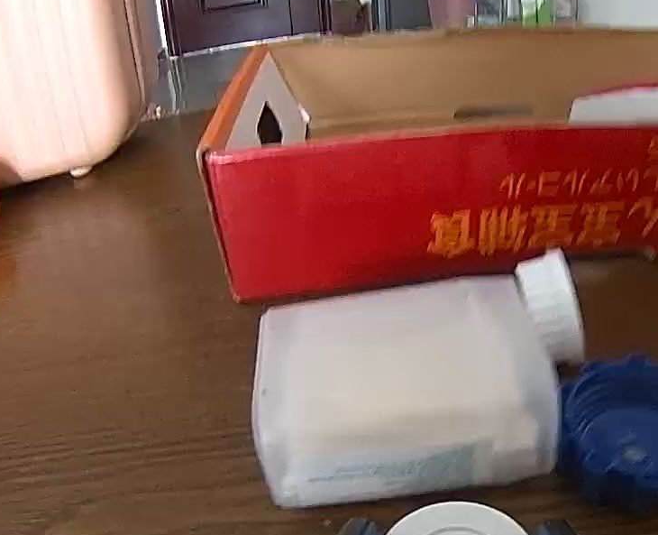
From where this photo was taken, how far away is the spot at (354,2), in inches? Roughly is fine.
The distance between the lens and the spot at (354,2) is 153 in.

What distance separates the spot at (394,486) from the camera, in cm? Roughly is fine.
The spot at (394,486) is at a depth of 18 cm.

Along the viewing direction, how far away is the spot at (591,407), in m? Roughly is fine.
The z-distance from the camera to the spot at (591,407) is 0.19 m.

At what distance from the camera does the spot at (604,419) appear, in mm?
The spot at (604,419) is at a depth of 189 mm.

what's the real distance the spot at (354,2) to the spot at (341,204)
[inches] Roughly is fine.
As the crow flies, the spot at (354,2) to the spot at (341,204) is 155 in.

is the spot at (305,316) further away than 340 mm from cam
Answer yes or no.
no

